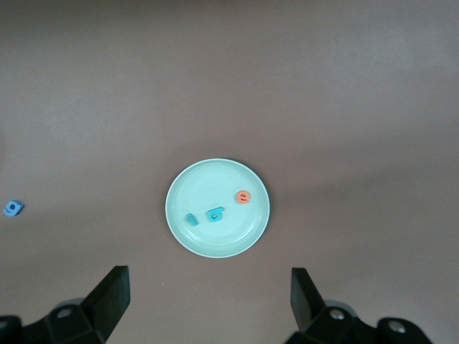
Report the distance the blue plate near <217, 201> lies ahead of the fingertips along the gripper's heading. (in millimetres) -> Looks like 380 mm.
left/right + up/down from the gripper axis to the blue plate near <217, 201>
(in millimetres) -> Go 12 mm left and 39 mm down.
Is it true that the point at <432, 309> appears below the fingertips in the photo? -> Yes.
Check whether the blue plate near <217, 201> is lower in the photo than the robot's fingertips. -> No.
